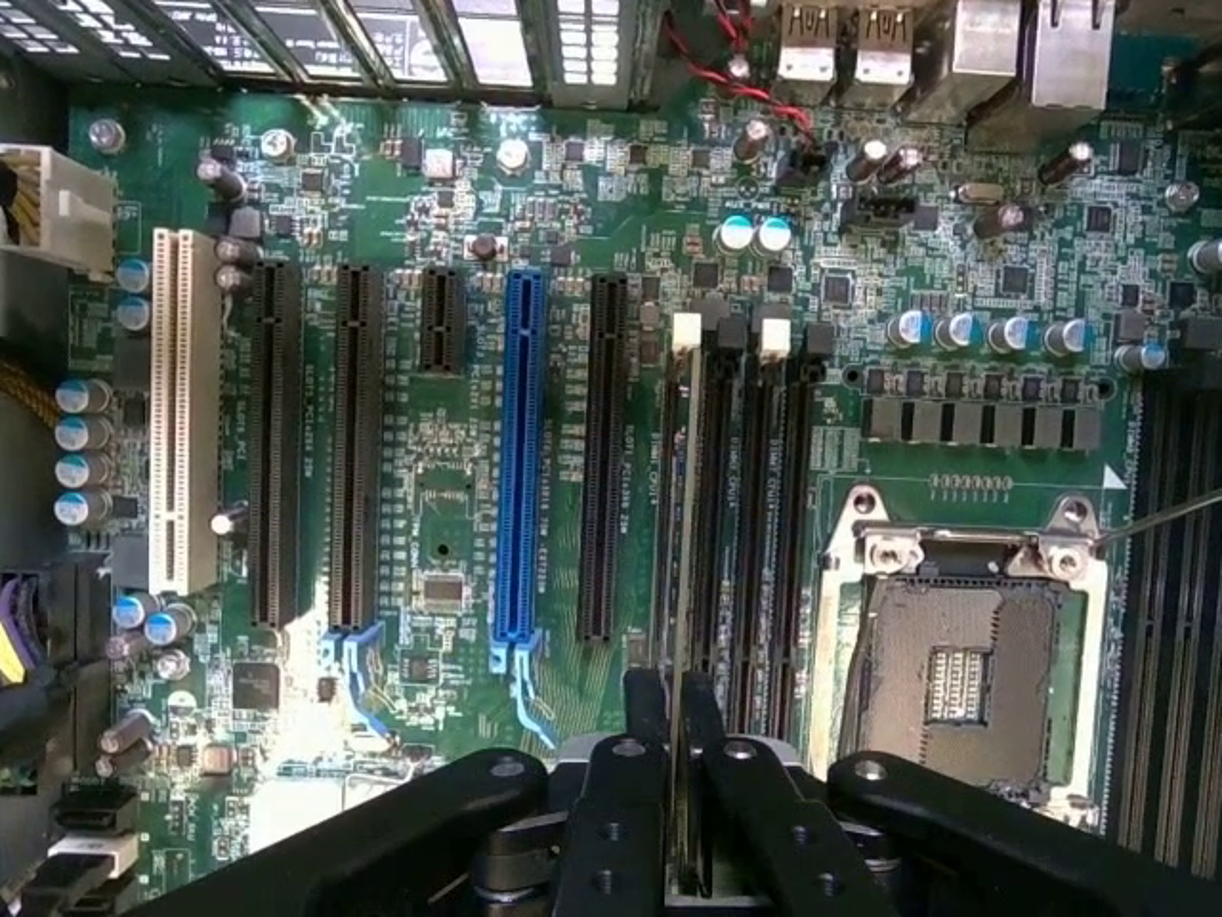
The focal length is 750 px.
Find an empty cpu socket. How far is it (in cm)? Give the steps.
Location: (955, 658)
Endpoints: (840, 626), (1097, 648)
Size in pixels = √((1097 − 840)² + (648 − 626)²) = 258 px
Physical size ≈ 7.0 cm
Depth = focal length × physical size ÷ size in pixels = 750 × 7.0 ÷ 258 = 20.3 cm
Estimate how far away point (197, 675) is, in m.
0.194
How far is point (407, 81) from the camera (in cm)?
18.2
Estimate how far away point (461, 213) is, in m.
0.188
